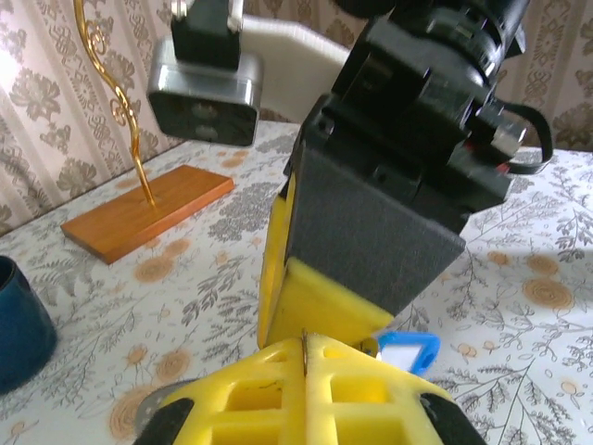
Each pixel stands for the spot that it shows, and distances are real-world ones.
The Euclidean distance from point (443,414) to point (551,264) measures three hundred seventy-four millimetres.
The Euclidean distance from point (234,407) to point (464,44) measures one hundred forty-four millimetres.
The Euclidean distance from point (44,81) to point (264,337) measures five hundred ninety-seven millimetres.
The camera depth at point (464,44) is one hundred thirty-five millimetres.
